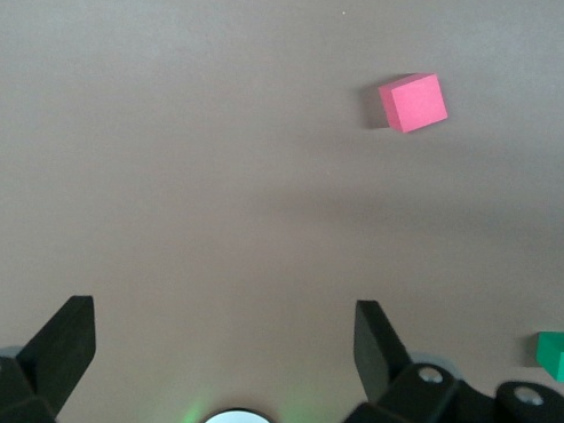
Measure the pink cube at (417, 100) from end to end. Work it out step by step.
True size ≈ 7.0 cm
Endpoints: (386, 111), (440, 93)
Size in pixels = sqrt((440 - 386)^2 + (111 - 93)^2) = 57 px
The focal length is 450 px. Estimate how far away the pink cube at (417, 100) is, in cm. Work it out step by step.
Depth = focal length * true size / size in pixels = 450 * 7.0 / 57 = 55.3 cm
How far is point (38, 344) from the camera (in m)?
0.12
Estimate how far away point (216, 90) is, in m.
0.62
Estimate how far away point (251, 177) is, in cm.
64.3
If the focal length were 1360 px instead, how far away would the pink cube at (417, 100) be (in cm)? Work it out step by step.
Depth = focal length * true size / size in pixels = 1360 * 7.0 / 57 = 167.0 cm
